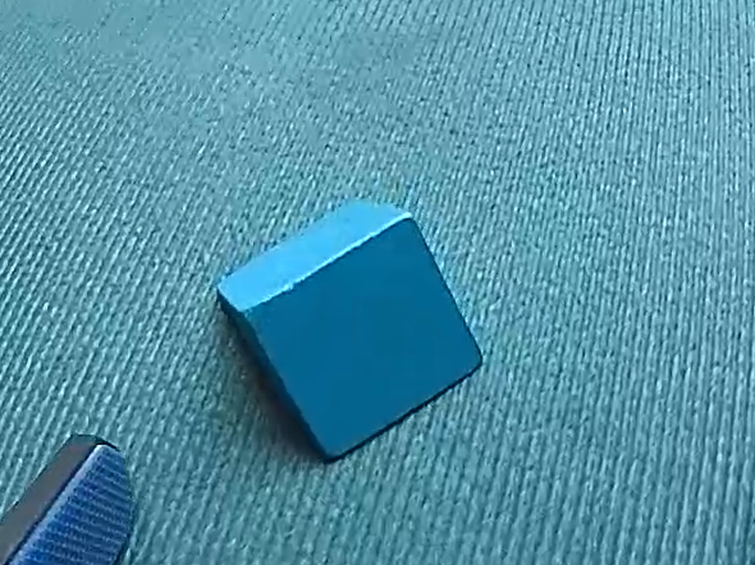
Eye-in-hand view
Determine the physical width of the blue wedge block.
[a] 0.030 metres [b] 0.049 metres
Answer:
[a]
